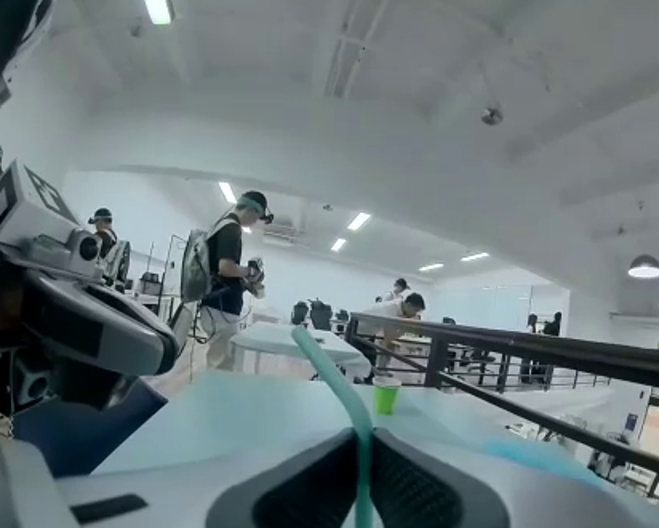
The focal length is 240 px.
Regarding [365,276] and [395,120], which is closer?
[395,120]

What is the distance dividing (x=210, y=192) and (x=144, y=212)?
1623 mm

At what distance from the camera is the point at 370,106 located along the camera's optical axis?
283.8 cm

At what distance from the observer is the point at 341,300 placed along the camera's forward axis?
5.411 meters

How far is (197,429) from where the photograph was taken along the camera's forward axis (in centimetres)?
37.9

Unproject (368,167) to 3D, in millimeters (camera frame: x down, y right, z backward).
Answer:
(-1115, 425, -2756)

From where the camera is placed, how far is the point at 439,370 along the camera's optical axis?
0.979 m

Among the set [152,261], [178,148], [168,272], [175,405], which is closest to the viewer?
[175,405]

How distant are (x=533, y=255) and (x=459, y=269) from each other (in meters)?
1.973

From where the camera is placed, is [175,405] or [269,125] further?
[269,125]

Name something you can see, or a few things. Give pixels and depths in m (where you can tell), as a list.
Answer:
- straw (346, 400)
- green cup (383, 397): 0.530 m

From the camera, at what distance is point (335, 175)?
267.8 centimetres

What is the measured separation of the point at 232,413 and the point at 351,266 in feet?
16.719

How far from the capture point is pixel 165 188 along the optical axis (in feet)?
15.708

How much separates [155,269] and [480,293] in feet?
23.166

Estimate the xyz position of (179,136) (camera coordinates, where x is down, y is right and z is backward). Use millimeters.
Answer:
(-1427, -1625, -2441)

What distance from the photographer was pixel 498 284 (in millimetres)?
4866

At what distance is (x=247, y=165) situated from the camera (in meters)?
2.520
